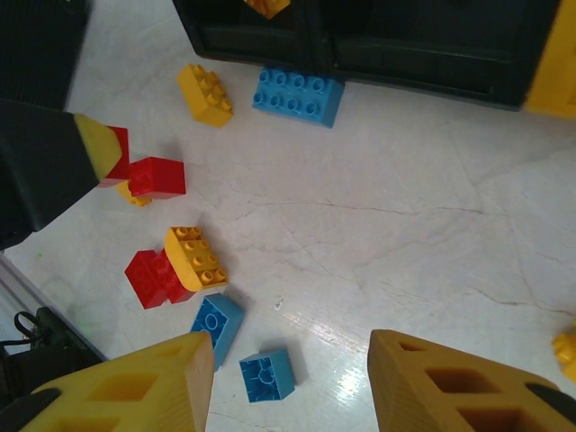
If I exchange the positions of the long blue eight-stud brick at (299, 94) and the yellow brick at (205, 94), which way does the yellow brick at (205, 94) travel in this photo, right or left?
right

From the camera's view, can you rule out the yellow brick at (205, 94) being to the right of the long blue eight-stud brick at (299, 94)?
yes

